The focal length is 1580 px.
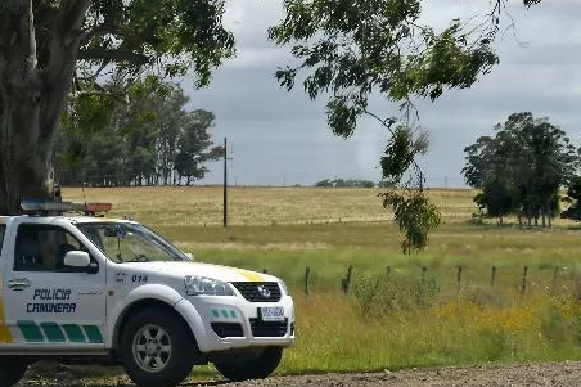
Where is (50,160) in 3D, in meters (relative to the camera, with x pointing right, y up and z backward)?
(-2.98, 0.42, -19.55)

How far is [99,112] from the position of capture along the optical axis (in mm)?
25770

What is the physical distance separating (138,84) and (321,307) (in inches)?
192

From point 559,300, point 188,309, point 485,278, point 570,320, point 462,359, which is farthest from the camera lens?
point 485,278

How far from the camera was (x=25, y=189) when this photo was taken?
19.2 metres

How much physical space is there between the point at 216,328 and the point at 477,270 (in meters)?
38.8

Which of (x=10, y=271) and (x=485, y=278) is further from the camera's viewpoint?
(x=485, y=278)

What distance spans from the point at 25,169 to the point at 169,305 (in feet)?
15.8

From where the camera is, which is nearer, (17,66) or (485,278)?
(17,66)

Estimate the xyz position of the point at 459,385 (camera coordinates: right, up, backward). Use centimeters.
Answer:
(157, -178, -1466)

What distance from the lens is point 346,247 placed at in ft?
245

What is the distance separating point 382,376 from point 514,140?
5818cm

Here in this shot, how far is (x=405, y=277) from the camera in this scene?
107ft

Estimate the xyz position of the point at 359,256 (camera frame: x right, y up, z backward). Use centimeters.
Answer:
(280, -256, -6420)

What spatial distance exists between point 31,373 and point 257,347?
3.38m

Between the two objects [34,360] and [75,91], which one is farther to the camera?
[75,91]

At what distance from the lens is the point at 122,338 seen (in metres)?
15.1

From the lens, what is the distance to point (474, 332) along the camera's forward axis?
20320 millimetres

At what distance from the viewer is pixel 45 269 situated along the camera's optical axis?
15559mm

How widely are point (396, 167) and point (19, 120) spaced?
4.75 meters

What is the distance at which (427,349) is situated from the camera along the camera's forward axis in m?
19.1

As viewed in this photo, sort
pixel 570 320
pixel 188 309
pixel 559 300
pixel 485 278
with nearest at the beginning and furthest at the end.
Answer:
pixel 188 309 < pixel 570 320 < pixel 559 300 < pixel 485 278

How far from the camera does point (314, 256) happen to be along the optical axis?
6312 cm
